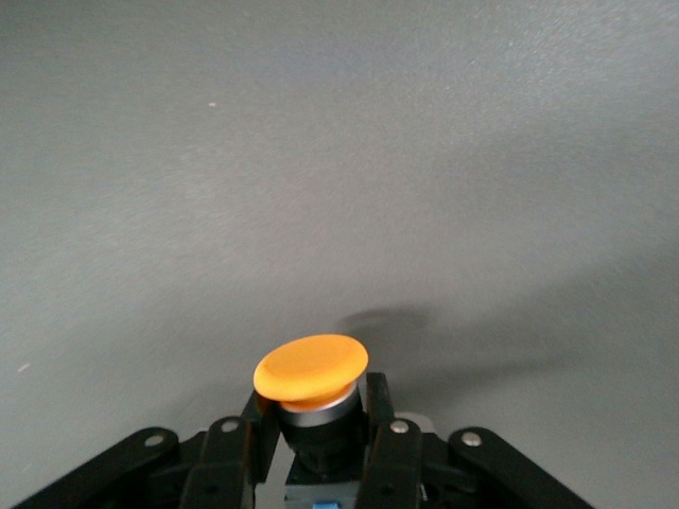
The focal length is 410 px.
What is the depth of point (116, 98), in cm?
17.8
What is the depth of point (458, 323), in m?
0.180
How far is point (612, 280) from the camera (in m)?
0.169
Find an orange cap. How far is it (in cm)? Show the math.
Pixel: (310, 371)
Endpoints: (263, 395), (362, 346)
Size in the image = sqrt((362 - 263)^2 + (395 - 346)^2) = 110 px
Actual size: about 3.8 cm
Depth = focal length * actual size / size in the image = 410 * 3.8 / 110 = 14.2 cm
